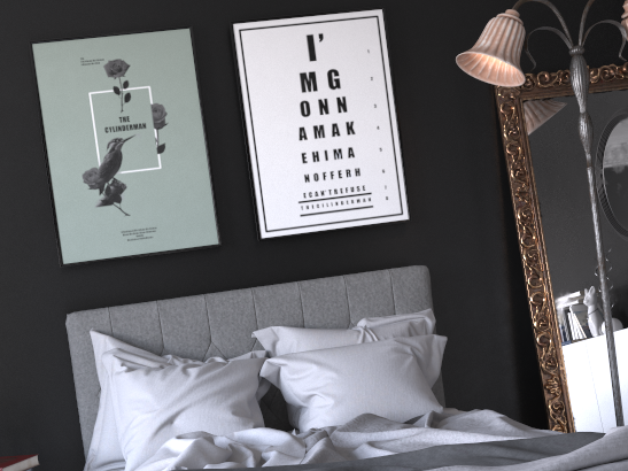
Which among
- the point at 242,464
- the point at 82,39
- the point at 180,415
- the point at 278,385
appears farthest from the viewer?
the point at 82,39

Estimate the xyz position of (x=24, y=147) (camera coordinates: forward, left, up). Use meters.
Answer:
(4.84, 1.38, 0.42)

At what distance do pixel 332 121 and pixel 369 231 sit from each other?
58cm

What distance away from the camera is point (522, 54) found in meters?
5.43

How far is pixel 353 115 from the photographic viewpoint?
5158 millimetres

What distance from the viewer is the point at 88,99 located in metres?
4.87

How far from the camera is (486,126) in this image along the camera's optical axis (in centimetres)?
536

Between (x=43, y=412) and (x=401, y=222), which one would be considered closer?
(x=43, y=412)

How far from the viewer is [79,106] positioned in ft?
16.0

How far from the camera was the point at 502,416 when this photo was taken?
3863mm

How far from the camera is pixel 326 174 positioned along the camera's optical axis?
5.11 metres

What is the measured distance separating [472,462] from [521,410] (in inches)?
93.8

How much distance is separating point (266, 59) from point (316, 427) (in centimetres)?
187

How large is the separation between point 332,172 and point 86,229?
1.24 metres

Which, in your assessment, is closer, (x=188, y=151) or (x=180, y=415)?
(x=180, y=415)

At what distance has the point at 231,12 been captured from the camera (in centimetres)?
511

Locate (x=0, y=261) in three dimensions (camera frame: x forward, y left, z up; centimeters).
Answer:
(478, 150, -12)

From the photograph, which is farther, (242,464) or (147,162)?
(147,162)

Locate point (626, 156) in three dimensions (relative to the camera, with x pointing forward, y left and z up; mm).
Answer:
(5451, -1599, 396)

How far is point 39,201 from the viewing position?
484 centimetres

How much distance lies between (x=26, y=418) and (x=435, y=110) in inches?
101

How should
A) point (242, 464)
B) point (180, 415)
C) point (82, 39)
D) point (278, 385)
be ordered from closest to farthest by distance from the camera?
point (242, 464)
point (180, 415)
point (278, 385)
point (82, 39)

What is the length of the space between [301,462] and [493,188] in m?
2.39
